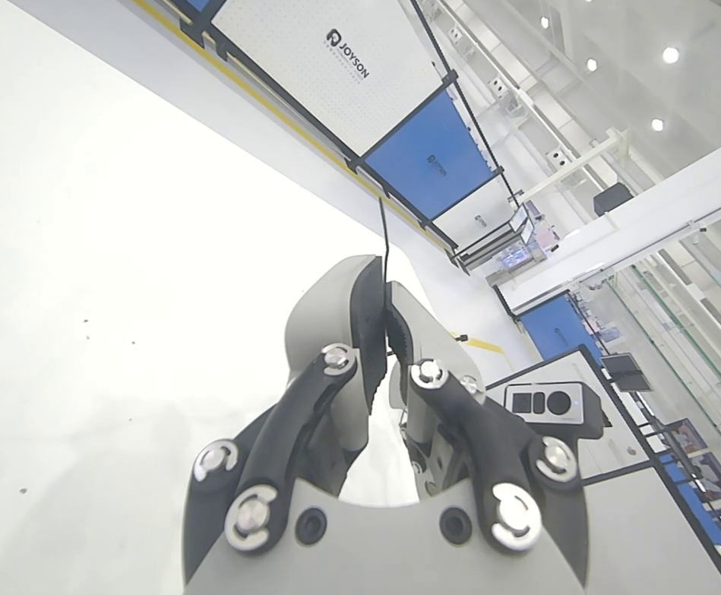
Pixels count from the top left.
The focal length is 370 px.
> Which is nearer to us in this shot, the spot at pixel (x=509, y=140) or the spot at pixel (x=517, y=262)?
That would be the spot at pixel (x=517, y=262).
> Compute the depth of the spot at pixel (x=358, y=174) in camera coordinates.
2.8m from the camera.
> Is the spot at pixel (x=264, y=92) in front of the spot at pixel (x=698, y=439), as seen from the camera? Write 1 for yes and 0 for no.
1
